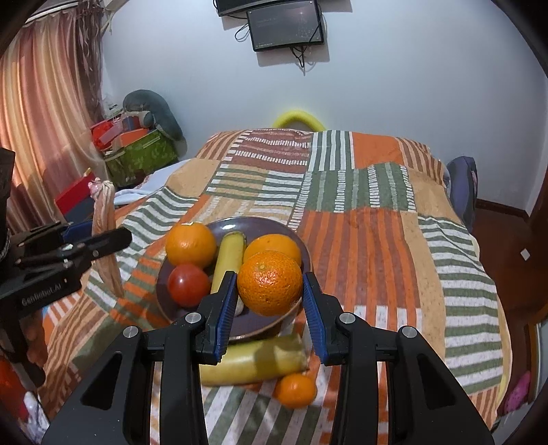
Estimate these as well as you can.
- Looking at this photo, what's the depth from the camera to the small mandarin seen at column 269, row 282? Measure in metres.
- 0.102 metres
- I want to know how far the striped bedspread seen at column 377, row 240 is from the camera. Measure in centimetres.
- 26.5 centimetres
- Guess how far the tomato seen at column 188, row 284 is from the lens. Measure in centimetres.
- 20.2 centimetres
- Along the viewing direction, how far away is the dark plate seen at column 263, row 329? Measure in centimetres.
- 17.7 centimetres
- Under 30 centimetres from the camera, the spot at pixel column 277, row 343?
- yep
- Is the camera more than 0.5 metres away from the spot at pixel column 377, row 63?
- yep
